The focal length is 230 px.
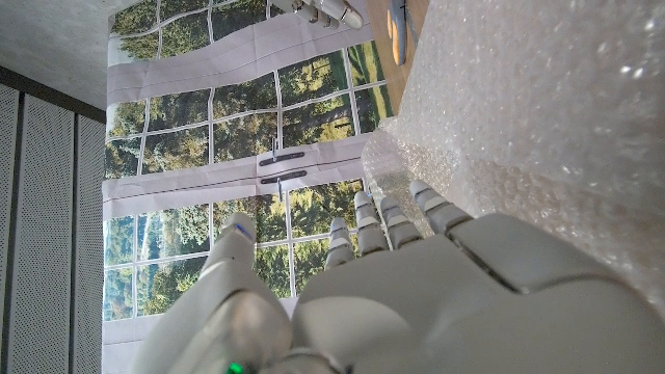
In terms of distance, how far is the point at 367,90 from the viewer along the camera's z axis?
58.7 centimetres

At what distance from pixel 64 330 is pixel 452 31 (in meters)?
1.620

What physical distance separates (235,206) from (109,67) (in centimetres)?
64.8

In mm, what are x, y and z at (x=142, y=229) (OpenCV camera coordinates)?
(-468, 85, 588)

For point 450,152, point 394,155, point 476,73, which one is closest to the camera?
point 476,73

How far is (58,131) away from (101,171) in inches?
9.27

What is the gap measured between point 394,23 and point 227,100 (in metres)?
0.489

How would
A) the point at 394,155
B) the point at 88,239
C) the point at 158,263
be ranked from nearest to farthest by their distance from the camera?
the point at 394,155 < the point at 158,263 < the point at 88,239

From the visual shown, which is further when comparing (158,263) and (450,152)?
(158,263)

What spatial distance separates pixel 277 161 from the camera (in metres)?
0.590

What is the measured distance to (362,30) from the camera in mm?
616

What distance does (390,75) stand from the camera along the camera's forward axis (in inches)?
20.09

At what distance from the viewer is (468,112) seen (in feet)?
0.553

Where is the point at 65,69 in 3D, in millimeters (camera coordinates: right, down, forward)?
(-1226, -534, 1088)

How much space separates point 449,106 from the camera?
0.195m

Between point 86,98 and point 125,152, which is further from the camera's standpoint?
point 86,98

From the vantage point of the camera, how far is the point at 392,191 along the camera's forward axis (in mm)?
371

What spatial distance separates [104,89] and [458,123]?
1743mm

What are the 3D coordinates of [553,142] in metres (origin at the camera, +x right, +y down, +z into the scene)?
(0.103, -0.021, 0.106)

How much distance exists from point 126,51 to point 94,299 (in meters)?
1.061

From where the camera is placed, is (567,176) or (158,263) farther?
(158,263)

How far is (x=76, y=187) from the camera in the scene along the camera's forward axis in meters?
1.179

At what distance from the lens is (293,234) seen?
1.806 ft
